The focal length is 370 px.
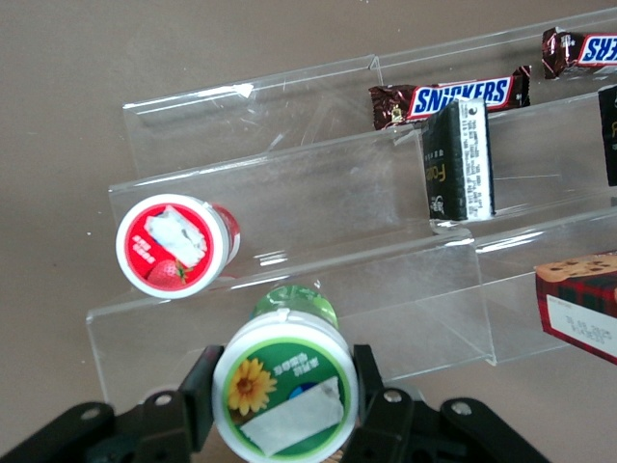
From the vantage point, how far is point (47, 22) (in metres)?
0.346

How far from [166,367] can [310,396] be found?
125mm

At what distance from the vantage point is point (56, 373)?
358 millimetres

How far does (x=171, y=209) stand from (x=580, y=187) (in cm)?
36.7

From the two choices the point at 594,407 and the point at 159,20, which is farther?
the point at 594,407

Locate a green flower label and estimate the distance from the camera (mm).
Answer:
(286, 385), 129 mm

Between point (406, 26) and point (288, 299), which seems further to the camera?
point (406, 26)

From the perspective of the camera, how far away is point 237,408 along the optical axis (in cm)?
12.8

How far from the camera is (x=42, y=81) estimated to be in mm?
348

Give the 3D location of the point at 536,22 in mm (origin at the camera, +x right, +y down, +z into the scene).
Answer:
(226, -212, 373)

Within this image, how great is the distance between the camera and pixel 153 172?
35.7cm

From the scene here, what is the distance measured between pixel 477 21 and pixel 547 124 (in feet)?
0.411

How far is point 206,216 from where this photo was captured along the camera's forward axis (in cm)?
19.0

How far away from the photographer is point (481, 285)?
0.223 m

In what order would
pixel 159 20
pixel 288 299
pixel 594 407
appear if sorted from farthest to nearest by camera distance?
pixel 594 407, pixel 159 20, pixel 288 299

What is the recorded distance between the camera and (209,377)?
12.6cm

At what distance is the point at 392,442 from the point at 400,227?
0.222 metres

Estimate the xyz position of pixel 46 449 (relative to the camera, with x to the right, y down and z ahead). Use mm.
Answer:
(-62, 51, 86)
